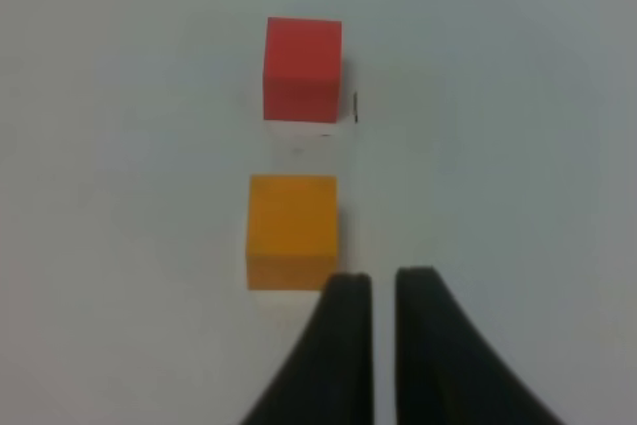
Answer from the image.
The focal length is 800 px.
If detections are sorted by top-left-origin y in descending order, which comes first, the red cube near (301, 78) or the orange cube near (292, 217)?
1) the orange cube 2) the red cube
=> 1) the orange cube
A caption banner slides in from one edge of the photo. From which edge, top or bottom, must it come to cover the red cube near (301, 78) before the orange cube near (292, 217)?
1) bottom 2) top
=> 2) top
